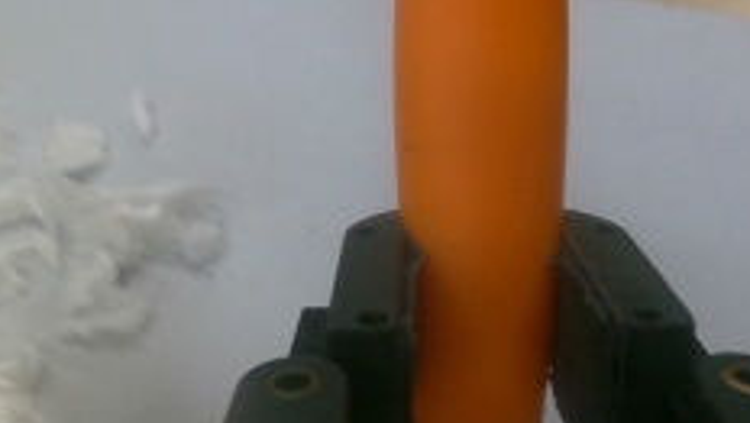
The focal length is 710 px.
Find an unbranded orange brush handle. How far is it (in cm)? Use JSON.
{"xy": [480, 56], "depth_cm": 8.3}
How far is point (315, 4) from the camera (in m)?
0.34
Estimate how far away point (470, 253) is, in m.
0.09
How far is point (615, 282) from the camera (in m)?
0.08
